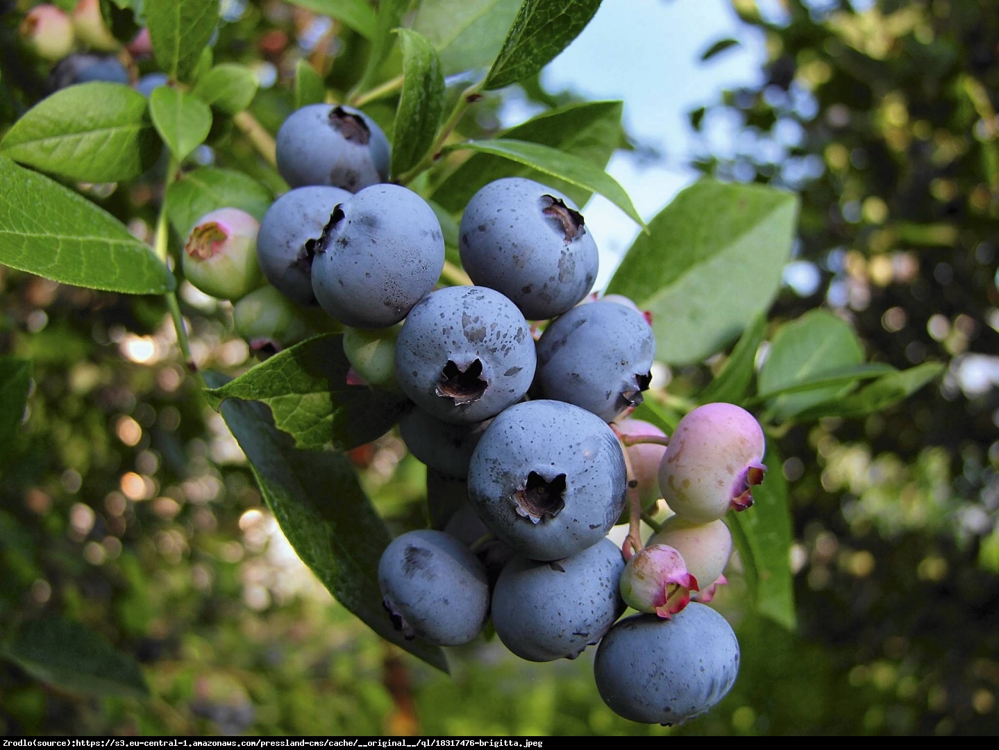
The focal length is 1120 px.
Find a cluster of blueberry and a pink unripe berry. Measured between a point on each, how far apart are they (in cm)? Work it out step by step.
Cluster of blueberry: at (502, 414), depth: about 11.2 cm
Pink unripe berry: at (712, 462), depth: about 11.8 cm
Offset in the image plane: about 2.3 cm
Depth offset = 11.8 - 11.2 = 0.6 cm
Distance = sqrt(offset in the image plane^2 + depth offset^2) = sqrt(2.3^2 + 0.6^2) = 2.4 cm
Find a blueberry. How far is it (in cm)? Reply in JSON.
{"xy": [548, 478], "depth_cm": 10.8}
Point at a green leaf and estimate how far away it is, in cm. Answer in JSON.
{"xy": [321, 517], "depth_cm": 13.0}
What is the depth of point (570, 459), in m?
0.11
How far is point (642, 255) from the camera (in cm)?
17.1
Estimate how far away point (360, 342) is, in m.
0.12
